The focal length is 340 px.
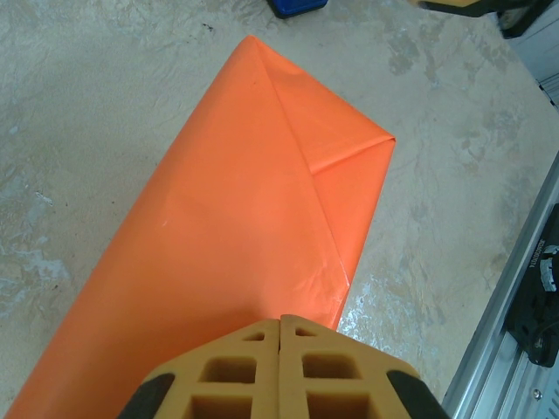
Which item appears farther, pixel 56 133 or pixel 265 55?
pixel 56 133

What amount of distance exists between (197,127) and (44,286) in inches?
6.64

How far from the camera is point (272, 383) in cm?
6.1

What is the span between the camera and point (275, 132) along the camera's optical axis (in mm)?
104

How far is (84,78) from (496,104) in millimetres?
454

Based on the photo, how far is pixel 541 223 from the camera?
1.333ft

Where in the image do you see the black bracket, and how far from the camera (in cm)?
(534,301), 35.7 cm

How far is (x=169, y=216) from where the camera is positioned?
0.089m

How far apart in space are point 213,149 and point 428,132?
0.327 m

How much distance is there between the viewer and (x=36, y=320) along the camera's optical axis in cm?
19.5

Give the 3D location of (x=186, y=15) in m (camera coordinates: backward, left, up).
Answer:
(-0.274, 0.073, 0.156)

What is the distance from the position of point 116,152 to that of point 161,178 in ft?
0.529

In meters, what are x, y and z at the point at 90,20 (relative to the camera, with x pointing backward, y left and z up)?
(-0.243, 0.134, 0.135)

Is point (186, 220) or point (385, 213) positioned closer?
point (186, 220)

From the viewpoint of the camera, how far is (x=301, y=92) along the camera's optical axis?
0.114 metres

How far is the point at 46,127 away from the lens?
217mm

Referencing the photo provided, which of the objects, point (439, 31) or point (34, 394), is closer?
point (34, 394)

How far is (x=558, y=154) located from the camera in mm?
458
